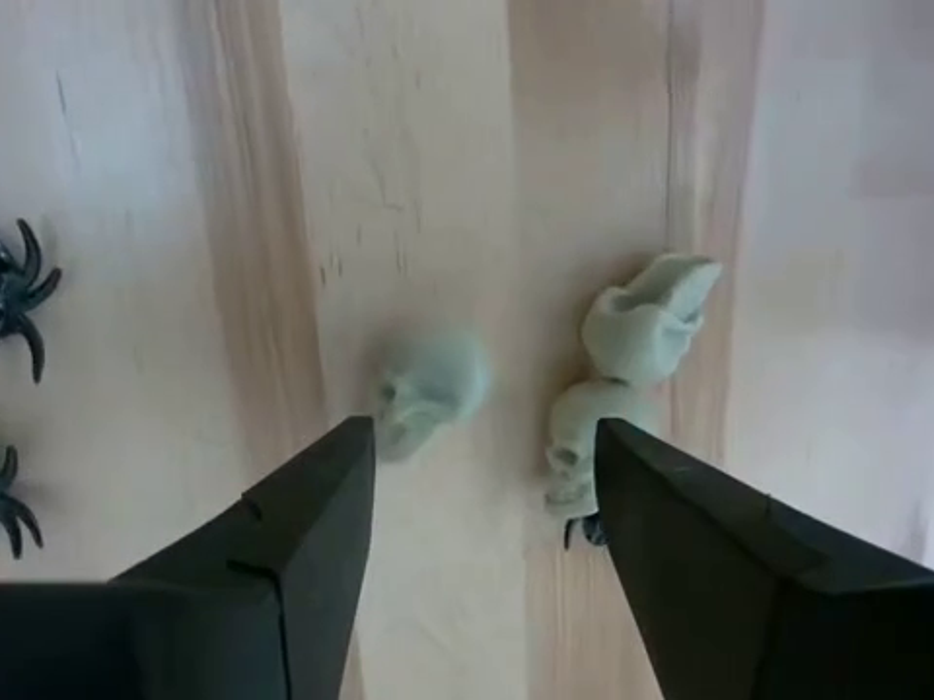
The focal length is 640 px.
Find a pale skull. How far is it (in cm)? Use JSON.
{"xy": [427, 395], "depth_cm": 13.0}
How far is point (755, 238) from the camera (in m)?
0.153
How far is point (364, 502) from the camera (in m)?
0.093
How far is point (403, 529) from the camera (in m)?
0.148
